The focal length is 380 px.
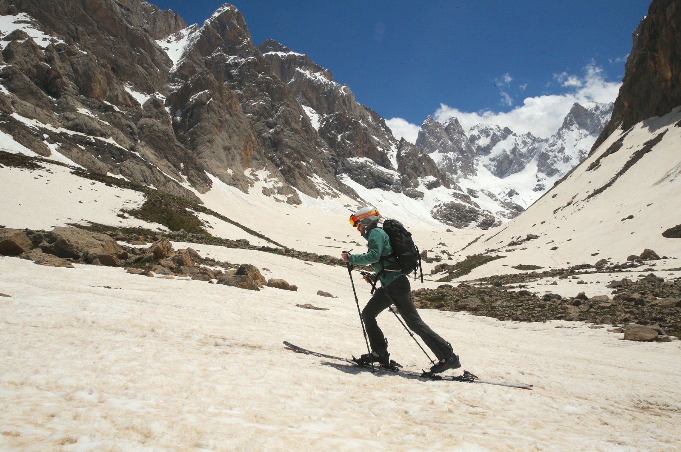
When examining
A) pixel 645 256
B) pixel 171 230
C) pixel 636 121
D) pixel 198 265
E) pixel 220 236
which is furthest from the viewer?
pixel 636 121

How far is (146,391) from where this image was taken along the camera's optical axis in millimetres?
4574

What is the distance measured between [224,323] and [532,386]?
21.7 ft

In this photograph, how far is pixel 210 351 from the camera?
22.1 feet

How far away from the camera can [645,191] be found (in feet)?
139

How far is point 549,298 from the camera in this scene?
19.1 metres

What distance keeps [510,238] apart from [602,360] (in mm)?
49989

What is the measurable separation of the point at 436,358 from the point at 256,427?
6.11 meters

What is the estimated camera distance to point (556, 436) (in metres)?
4.39

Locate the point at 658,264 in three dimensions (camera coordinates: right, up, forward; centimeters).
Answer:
(2049, -245, 2477)

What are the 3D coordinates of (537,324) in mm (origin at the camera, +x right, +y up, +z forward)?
(7835, -3905, 15305)

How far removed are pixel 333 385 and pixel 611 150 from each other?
7484 cm

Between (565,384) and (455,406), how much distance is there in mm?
2990

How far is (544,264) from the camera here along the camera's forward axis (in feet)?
116

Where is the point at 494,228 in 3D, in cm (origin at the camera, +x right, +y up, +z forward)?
(3172, -48, 7906)

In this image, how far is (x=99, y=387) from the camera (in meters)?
4.52

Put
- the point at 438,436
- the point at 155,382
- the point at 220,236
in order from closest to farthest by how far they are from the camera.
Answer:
the point at 438,436 → the point at 155,382 → the point at 220,236

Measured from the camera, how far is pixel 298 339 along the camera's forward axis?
8781 mm

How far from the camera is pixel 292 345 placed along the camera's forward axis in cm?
793

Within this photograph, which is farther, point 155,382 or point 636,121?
point 636,121

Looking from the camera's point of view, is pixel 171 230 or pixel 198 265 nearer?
pixel 198 265

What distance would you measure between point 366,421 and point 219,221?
49.3 metres

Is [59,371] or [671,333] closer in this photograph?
[59,371]
